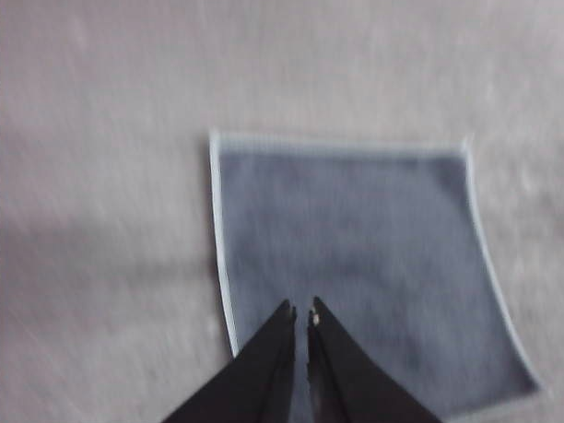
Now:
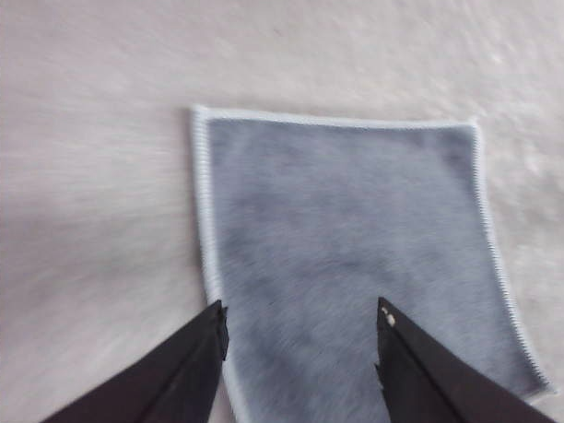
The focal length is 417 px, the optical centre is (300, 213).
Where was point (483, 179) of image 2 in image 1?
[477, 197]
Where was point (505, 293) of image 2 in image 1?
[499, 304]
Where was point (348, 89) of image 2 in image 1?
[348, 117]
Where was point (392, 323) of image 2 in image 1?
on the gripper
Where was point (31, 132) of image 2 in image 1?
[72, 154]
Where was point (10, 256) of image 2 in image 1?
[52, 257]
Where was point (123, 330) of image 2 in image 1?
[144, 323]
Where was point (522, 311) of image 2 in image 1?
[517, 322]
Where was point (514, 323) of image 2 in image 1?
[507, 330]
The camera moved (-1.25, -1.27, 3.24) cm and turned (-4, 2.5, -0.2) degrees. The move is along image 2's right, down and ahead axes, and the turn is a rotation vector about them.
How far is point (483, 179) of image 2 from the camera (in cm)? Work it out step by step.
In image 1: (477, 197)
Lens distortion: small
Corrected for the turn = (477, 197) rotated by (4, -2.5, 0.2) degrees = (457, 169)
Parallax in x = 457 - 483 = -26 px
Pixels from centre = 457 - 300 = 157 px
Depth = (focal length * move right - pixels from centre * move ahead) / parallax = (417 * (-1.25) - 157 * 3.24) / (-26) = (-521.25 - 508.68) / (-26) = -1029.93 / (-26) = 39.6 cm
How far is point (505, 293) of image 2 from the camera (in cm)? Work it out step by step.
In image 1: (499, 304)
Lens distortion: small
Corrected for the turn = (499, 304) rotated by (4, -2.5, 0.2) degrees = (475, 273)
Parallax in x = 475 - 505 = -30 px
Pixels from centre = 475 - 300 = 175 px
Depth = (focal length * move right - pixels from centre * move ahead) / parallax = (417 * (-1.25) - 175 * 3.24) / (-30) = (-521.25 - 567) / (-30) = -1088.25 / (-30) = 36.3 cm
